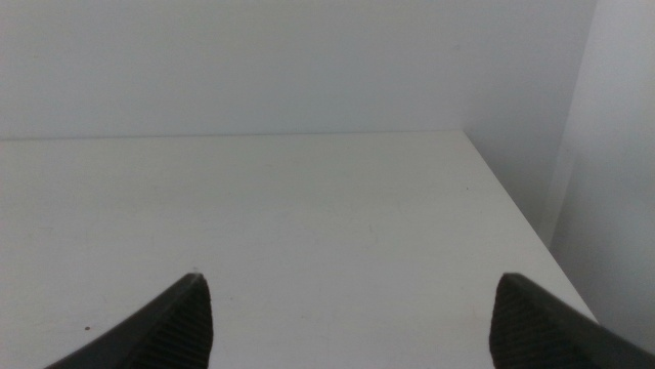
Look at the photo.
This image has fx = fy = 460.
What's the distance from my viewpoint to the spot at pixel 174,139?
a: 36.8 cm b: 166.5 cm c: 60.9 cm d: 100.7 cm
c
What depth does the camera see the spot at pixel 50,194 at?
a: 492.6 cm b: 105.6 cm c: 48.9 cm d: 228.0 cm
c
Now find how far the spot at pixel 50,194 is from the spot at pixel 643,40.
a: 266.1 cm b: 65.4 cm c: 131.9 cm
b
